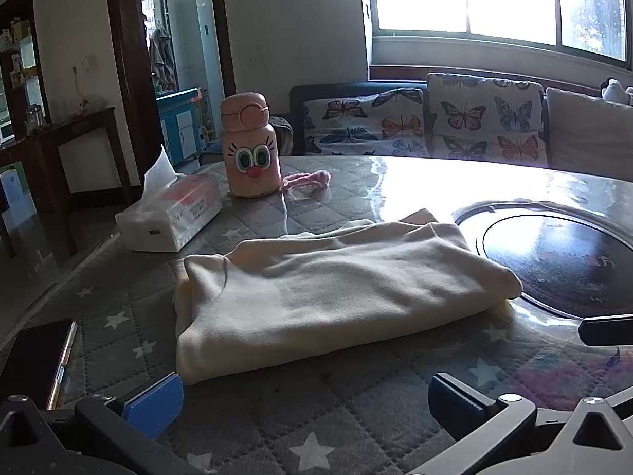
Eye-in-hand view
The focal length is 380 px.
Query: Which direction, right or left, would a robot push the white tissue box at (162,222) to get it to the cream garment at (267,303)?
Result: Right
Query: Is the width of the pink cartoon bottle smaller than 13 cm? (Y/N)
Result: Y
Query: Suppose the pink cartoon bottle doesn't move. Would the cream garment at (267,303) have to travel farther from the camera or closer to the camera to reach it?
Result: Farther
Query: Image-space vertical direction needed to move the cream garment at (267,303) onto the pink cartoon bottle: up or down?
Result: Up
